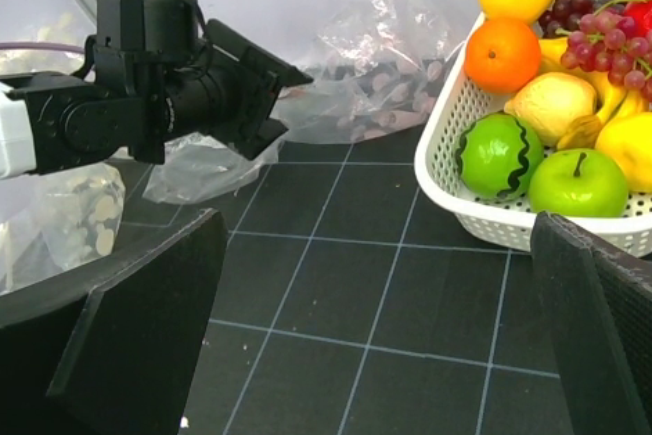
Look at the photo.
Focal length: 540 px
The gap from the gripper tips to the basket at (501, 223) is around 290 mm.
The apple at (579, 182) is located 327 mm from the end effector's fingertips.
